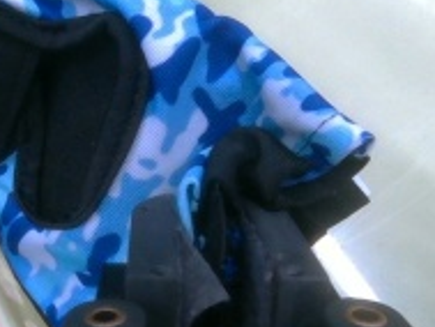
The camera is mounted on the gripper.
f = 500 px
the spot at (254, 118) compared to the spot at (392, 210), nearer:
the spot at (254, 118)
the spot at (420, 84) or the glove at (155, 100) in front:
the glove at (155, 100)
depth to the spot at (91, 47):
10.1 centimeters
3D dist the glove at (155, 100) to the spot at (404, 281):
12.4 centimeters
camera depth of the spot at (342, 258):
18.3 centimeters
